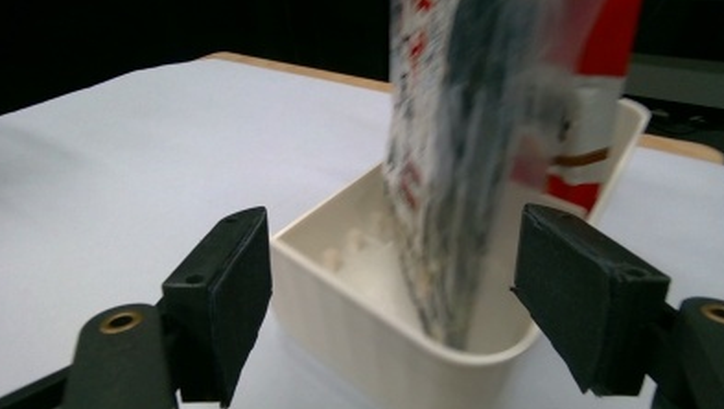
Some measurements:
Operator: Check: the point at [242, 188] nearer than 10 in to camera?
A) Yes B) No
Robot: B) No
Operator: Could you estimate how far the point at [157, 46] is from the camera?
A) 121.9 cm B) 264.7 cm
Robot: A) 121.9 cm
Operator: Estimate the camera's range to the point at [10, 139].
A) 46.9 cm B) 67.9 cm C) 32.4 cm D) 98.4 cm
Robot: A) 46.9 cm
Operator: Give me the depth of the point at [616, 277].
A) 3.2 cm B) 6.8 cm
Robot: B) 6.8 cm
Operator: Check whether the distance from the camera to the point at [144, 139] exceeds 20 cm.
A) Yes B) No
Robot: A) Yes
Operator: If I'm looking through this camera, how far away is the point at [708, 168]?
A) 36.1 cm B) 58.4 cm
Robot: A) 36.1 cm
